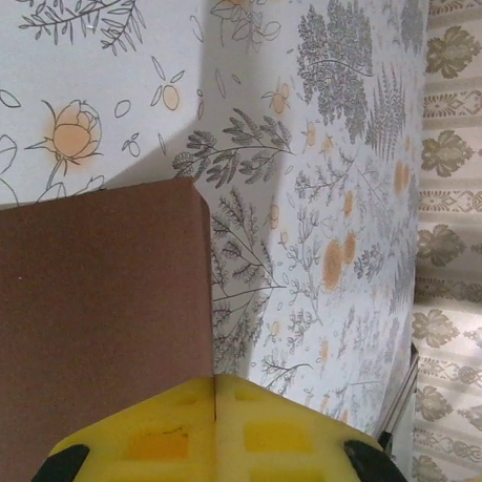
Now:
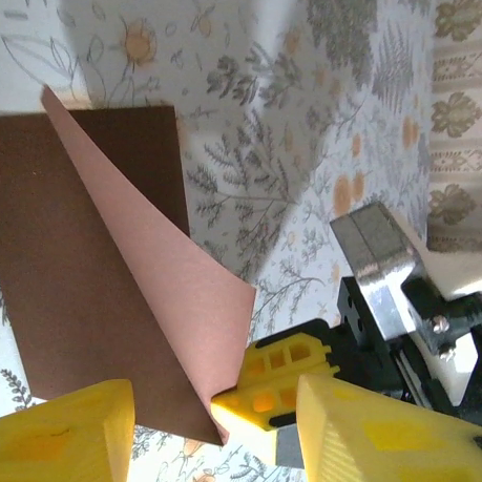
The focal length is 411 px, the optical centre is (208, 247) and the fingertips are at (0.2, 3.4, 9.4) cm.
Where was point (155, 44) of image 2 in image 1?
[100, 131]
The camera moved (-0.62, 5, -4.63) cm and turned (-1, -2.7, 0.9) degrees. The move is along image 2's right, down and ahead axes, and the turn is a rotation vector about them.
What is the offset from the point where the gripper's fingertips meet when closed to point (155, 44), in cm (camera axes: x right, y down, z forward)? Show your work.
In image 1: (100, 131)
Lens distortion: small
Without the rotation = (100, 131) rotated by (1, 2.7, -0.9) degrees = (118, 126)
Parallax in y = 126 - 44 = 82 px
Pixels from centre = 126 - 247 = -121 px
Depth = (focal length × move down - pixels from centre × move ahead) / parallax = (411 × 5 - (-121) × (-4.63)) / 82 = (2055 - 560.23) / 82 = 1494.77 / 82 = 18.2 cm
Right of the camera = (x - centre x) × depth / focal length = (155 - 208) × 18.2 / 411 = -2.3 cm
Down from the camera = (y - centre y) × depth / focal length = (44 - 247) × 18.2 / 411 = -9.0 cm
Offset = (right, down, depth) - fingertips = (-2.3, -9.0, 18.2) - (0.2, 3.4, 9.4) = (-2.5, -12.4, 8.8) cm
Is that point where the fingertips would close? no
